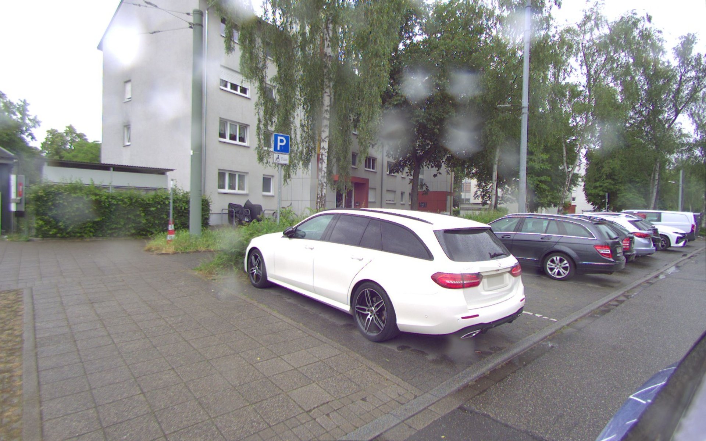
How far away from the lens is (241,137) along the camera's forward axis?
22105mm

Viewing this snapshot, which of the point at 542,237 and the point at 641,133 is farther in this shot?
the point at 641,133

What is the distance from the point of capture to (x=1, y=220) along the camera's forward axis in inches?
480

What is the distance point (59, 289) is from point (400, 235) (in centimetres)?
531

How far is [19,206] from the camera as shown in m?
10.7

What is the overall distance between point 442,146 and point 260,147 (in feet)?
47.2

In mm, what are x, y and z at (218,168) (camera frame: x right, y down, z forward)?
(-6893, -2433, 19368)

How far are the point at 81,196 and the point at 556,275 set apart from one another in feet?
43.9

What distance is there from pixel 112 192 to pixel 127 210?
1242 millimetres

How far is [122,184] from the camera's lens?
12926mm

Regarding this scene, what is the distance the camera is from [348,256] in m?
4.61

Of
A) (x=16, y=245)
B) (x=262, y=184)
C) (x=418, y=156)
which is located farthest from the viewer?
(x=418, y=156)

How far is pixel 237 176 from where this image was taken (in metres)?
20.5

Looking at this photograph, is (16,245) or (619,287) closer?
(619,287)

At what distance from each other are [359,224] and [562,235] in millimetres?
5929

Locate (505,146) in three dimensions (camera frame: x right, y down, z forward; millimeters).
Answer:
(10106, -4317, 23494)

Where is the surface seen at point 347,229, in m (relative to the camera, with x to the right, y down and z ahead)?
(-0.01, 0.17, 4.74)

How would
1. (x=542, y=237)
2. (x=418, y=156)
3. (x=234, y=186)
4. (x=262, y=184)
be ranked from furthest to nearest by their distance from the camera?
(x=418, y=156) > (x=262, y=184) > (x=234, y=186) > (x=542, y=237)

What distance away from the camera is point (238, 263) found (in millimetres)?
7348

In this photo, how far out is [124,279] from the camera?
6.42 meters

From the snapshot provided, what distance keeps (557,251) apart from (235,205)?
15432 millimetres

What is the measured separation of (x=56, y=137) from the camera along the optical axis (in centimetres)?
6498

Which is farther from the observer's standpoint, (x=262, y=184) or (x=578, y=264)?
(x=262, y=184)
